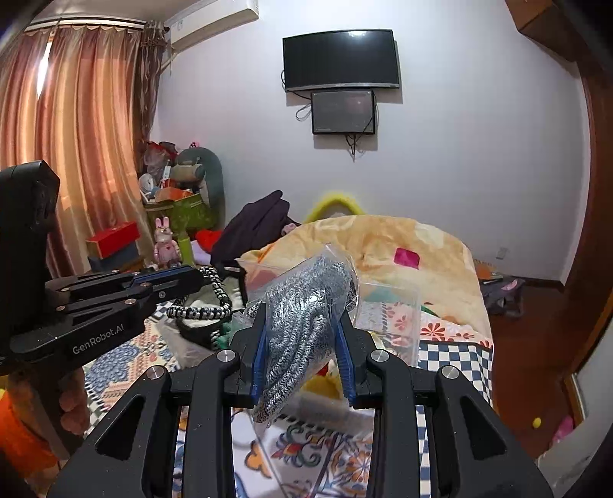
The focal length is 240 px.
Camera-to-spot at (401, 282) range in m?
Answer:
Approximately 0.574 metres.
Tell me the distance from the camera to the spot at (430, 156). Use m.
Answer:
Approximately 1.237 metres.
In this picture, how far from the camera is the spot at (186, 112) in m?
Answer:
Approximately 1.615 metres.
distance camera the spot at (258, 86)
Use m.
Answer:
Approximately 1.377 metres.
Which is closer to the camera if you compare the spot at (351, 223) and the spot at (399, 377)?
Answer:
The spot at (399, 377).
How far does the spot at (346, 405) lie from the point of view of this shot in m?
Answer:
Approximately 0.140 metres.
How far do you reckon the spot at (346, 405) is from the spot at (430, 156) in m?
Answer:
Approximately 1.536 metres.
